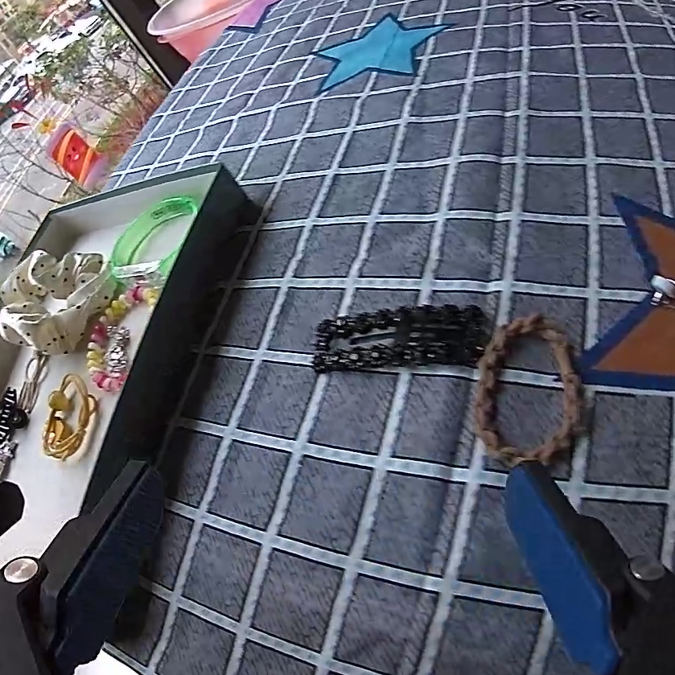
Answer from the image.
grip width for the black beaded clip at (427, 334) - 2.7 centimetres
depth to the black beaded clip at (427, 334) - 21.5 centimetres
